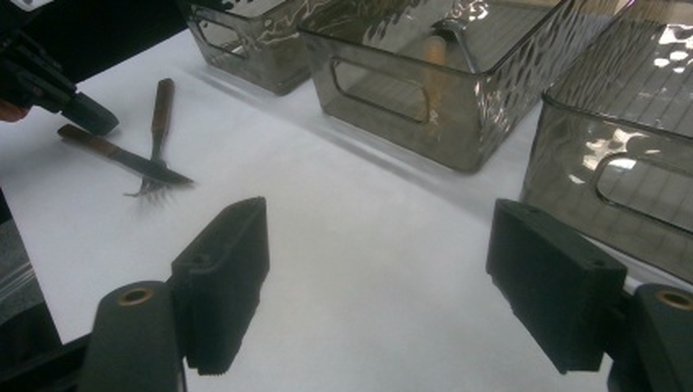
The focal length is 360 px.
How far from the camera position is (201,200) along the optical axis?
271mm

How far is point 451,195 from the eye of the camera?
0.760 ft

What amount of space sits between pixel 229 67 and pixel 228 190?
7.00 inches

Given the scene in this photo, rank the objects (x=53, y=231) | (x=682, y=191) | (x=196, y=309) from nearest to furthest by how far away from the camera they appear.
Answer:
(x=196, y=309) < (x=682, y=191) < (x=53, y=231)

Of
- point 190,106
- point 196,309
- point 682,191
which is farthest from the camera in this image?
point 190,106

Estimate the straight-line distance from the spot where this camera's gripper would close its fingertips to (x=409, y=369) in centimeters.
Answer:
9.7

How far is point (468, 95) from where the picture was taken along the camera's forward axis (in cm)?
19.4

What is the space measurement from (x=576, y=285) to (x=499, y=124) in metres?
0.18

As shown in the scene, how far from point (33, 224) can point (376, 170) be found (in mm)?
282

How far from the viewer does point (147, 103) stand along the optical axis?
1.262 ft

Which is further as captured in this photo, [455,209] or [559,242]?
[455,209]

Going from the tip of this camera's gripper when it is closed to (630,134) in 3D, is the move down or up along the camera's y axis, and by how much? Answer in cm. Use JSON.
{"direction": "up", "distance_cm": 3.2}

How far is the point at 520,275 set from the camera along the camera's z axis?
8.7 cm

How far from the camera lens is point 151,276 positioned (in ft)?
0.76

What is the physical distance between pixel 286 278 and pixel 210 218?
84 mm

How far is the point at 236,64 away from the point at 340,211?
22.3 cm

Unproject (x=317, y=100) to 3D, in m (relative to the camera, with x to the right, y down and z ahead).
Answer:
(-0.026, -0.090, 0.333)

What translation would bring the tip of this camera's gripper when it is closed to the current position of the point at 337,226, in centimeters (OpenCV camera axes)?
(-1.4, 1.3, 11.9)

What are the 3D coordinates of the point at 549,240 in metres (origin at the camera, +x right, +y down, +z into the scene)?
(0.044, 0.010, 0.077)

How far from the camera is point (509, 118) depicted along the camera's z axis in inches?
9.33

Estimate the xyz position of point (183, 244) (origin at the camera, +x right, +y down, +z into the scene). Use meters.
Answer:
(-0.112, 0.033, 0.245)

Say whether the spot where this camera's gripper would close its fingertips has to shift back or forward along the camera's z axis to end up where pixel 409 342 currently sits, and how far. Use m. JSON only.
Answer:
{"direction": "forward", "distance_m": 0.064}

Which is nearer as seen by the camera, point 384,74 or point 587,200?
point 587,200

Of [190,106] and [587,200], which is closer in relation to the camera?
[587,200]

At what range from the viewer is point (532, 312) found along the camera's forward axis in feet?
0.27

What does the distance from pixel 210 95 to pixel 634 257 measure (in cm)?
37.6

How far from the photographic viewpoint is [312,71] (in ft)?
0.93
